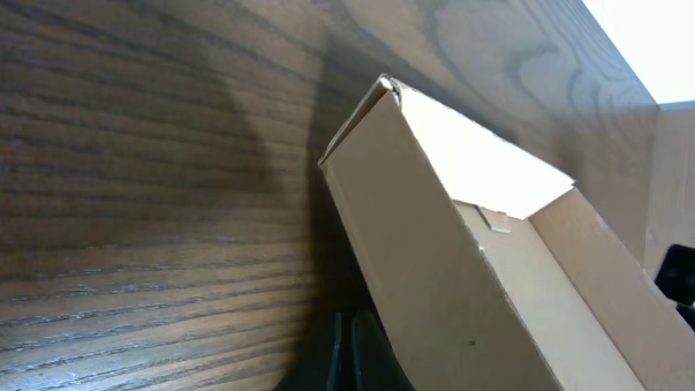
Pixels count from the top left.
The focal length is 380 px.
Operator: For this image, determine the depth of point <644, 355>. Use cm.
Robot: around 21.4 cm
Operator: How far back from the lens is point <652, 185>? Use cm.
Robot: around 72.1 cm
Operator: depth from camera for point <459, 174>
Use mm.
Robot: around 185 mm
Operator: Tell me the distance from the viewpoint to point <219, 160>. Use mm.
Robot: around 123 mm
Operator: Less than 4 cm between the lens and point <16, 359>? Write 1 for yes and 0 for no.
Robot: 0
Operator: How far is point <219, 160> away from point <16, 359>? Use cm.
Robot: around 7.2 cm
